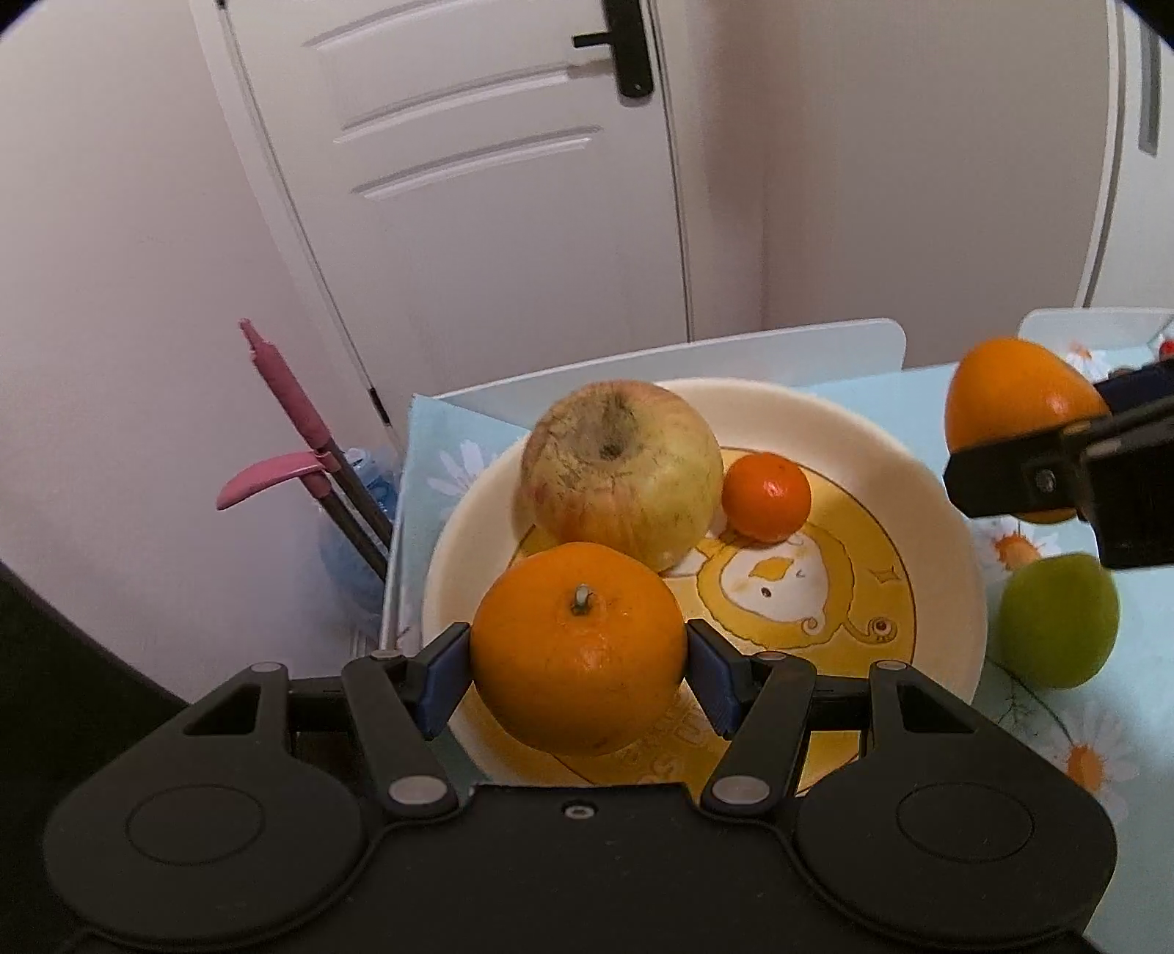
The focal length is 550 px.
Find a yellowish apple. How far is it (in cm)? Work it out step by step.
Position in the image: (621, 465)
Edge pixels: (527, 440), (719, 496)
Apparent span = √((719 - 527)² + (496 - 440)²) = 200 px
Physical span ≈ 6.9 cm
Depth = focal length × physical span / apparent span = 550 × 6.9 / 200 = 19.0 cm
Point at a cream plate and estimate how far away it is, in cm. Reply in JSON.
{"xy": [878, 577], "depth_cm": 19.0}
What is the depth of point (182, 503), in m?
0.596
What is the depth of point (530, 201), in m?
0.948
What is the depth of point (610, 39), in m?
0.702
